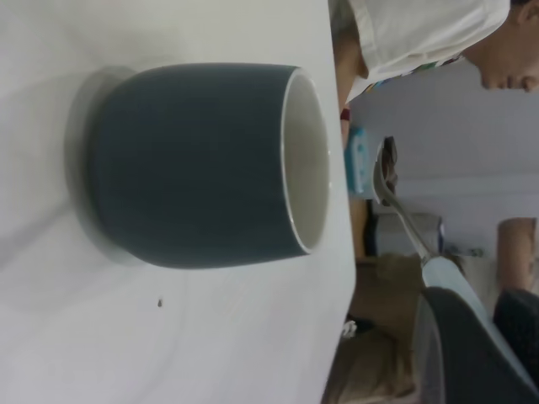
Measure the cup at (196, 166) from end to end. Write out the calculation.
Physical span ≈ 11.3 cm
Opposite edges: (87, 166), (328, 166)
Apparent span = 328 - 87 = 241 px
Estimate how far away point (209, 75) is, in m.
0.208
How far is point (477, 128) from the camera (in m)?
1.435
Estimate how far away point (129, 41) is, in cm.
25.6
